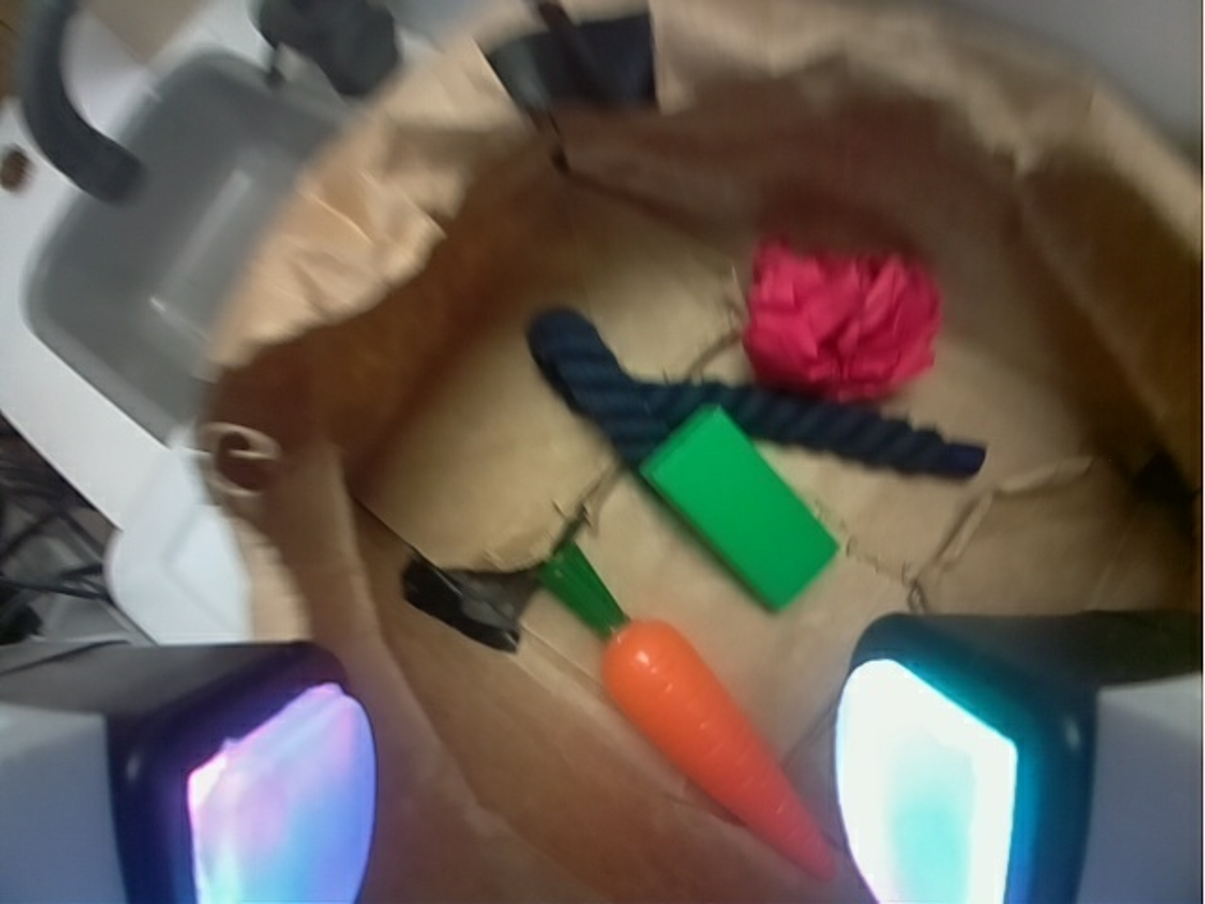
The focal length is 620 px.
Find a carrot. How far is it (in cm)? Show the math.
Pixel: (706, 726)
Edge pixels: (657, 748), (724, 687)
Size in pixels = sqrt((724 - 657)**2 + (748 - 687)**2) = 91 px
True size ~ 2.7 cm
Distance = focal length * true size / size in pixels = 620 * 2.7 / 91 = 18.4 cm
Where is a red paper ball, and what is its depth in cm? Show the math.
Pixel: (840, 317)
Edge pixels: (748, 314), (935, 336)
Size in pixels = sqrt((935 - 748)**2 + (336 - 314)**2) = 188 px
True size ~ 5.7 cm
Distance = focal length * true size / size in pixels = 620 * 5.7 / 188 = 18.8 cm
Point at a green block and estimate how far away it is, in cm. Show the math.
Pixel: (737, 505)
Edge pixels: (674, 435), (810, 580)
Size in pixels = sqrt((810 - 674)**2 + (580 - 435)**2) = 199 px
True size ~ 6.2 cm
Distance = focal length * true size / size in pixels = 620 * 6.2 / 199 = 19.3 cm
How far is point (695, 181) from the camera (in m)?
0.221
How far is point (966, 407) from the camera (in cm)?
20.1
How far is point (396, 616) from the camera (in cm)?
19.9
